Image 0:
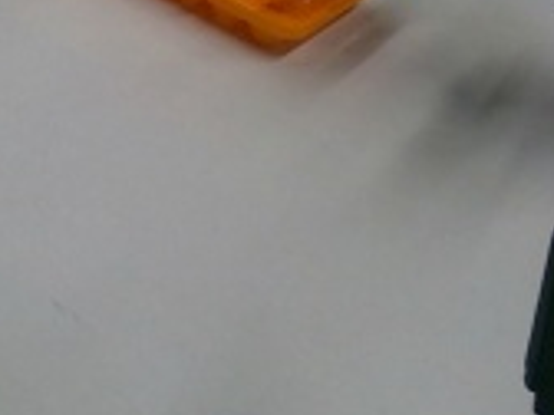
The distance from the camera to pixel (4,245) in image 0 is 202 millimetres.
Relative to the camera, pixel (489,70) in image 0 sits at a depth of 418 millimetres.
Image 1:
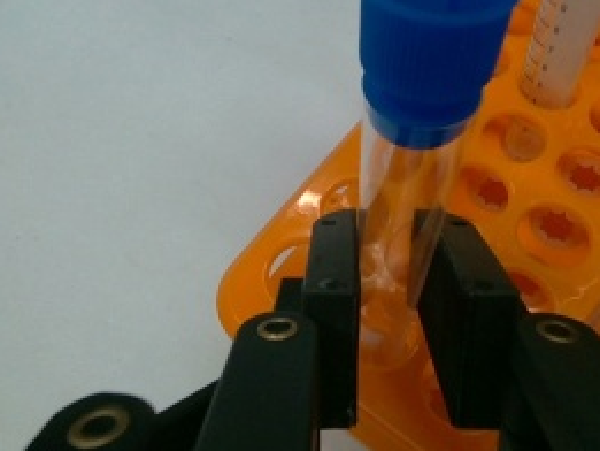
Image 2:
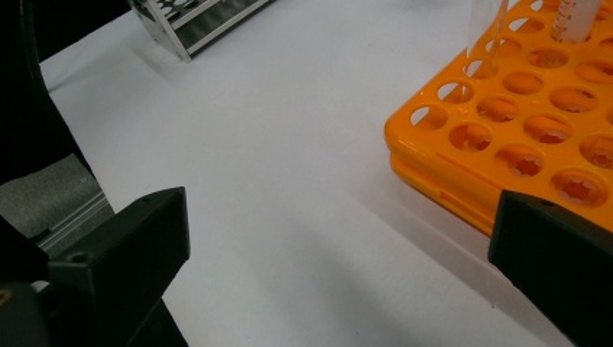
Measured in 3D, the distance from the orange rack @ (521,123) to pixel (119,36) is 504 millimetres.
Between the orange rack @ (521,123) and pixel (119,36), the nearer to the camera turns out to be the orange rack @ (521,123).
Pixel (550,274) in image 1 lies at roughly 115 millimetres from the camera.
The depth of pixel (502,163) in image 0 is 347 millimetres.
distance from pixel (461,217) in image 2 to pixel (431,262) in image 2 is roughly 31 millimetres
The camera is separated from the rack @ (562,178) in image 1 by 129 millimetres.
